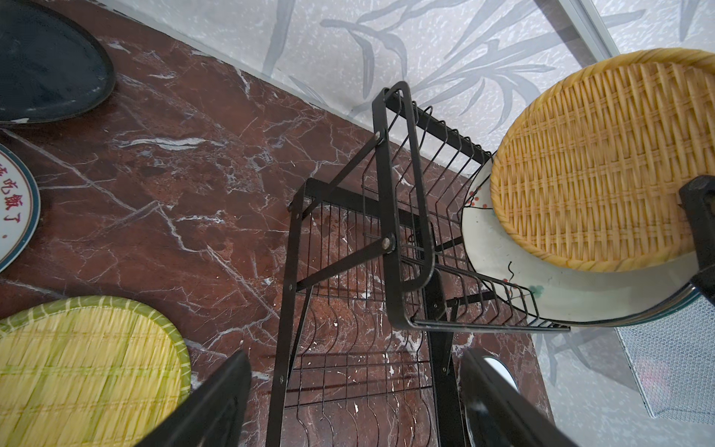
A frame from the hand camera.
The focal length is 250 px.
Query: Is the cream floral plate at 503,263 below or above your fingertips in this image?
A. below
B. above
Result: B.
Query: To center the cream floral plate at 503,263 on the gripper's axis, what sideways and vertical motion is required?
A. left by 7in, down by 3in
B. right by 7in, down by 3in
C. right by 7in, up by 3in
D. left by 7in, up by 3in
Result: B.
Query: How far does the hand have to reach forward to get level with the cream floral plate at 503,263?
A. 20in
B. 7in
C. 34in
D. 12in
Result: B.
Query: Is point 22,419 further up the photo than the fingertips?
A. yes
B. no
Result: B.
